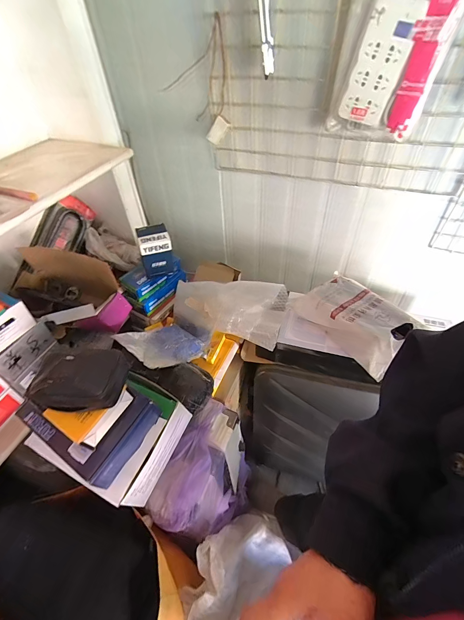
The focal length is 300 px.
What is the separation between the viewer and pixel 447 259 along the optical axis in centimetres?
73.8

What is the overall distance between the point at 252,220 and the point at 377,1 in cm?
56.8

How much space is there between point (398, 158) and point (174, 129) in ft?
1.786

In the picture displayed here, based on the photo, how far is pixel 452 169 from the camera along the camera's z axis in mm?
594

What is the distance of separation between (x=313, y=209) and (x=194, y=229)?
40.1 centimetres

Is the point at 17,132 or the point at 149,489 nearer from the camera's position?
the point at 149,489

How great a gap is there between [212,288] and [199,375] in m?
0.237

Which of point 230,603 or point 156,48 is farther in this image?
point 156,48

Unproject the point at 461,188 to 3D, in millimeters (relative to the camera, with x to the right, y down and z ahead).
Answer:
(467, -247, 609)

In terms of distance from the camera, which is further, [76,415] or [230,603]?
[230,603]

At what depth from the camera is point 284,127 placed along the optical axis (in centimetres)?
68.7

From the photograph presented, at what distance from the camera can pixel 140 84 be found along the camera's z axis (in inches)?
28.57

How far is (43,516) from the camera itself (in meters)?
0.483

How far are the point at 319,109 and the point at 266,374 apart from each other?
0.614m

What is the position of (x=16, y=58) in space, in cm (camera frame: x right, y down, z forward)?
(-47.3, -55.1, 65.6)

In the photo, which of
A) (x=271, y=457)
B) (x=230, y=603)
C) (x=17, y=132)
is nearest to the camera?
(x=230, y=603)

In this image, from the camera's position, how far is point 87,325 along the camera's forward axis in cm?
71.9

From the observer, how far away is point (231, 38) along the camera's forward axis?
1.975 ft

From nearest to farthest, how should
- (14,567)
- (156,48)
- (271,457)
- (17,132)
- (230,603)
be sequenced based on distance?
(14,567)
(230,603)
(156,48)
(17,132)
(271,457)

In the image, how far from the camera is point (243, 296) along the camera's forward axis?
2.569ft

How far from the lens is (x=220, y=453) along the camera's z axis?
674 millimetres

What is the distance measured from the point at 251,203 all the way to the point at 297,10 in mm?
428

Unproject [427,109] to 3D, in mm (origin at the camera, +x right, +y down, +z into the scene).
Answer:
(332, -341, 509)
